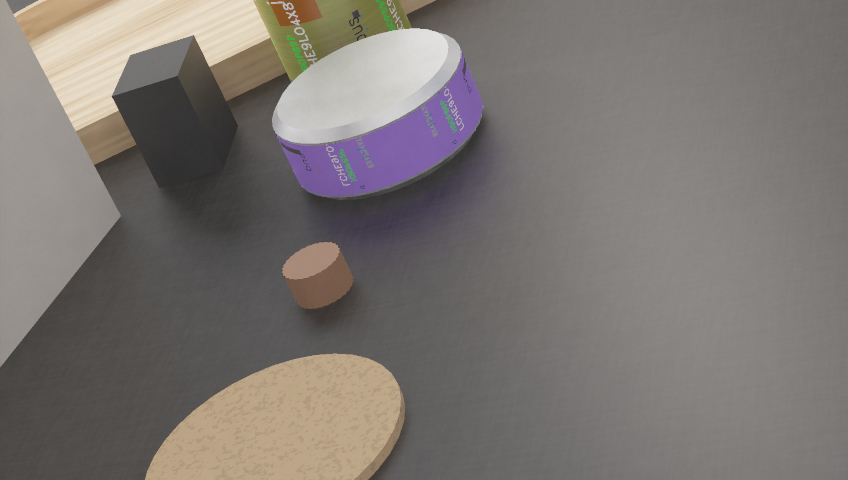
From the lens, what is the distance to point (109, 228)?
903 mm

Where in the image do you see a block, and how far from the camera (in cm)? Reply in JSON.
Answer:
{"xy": [175, 111], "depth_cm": 89.7}

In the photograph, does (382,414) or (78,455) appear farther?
(78,455)

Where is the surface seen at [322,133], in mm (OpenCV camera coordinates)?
(-41, -43, 823)

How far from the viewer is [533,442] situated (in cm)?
65.5

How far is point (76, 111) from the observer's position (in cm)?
102.3

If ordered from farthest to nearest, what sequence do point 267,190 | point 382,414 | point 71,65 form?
1. point 71,65
2. point 267,190
3. point 382,414

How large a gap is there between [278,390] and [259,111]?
0.246 meters

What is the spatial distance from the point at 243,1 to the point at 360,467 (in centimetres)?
44.5

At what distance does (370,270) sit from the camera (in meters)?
0.787

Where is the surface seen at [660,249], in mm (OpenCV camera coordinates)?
(84, 3, 722)

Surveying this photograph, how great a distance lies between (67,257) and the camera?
0.876 metres

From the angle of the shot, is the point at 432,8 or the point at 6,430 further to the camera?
the point at 432,8

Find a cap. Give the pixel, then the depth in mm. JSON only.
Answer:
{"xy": [317, 275], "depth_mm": 771}

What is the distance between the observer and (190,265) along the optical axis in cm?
84.6

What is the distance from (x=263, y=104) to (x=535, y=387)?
12.42 inches

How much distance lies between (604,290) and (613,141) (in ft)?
0.339

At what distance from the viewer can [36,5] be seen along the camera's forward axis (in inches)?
44.43

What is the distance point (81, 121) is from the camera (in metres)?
1.010
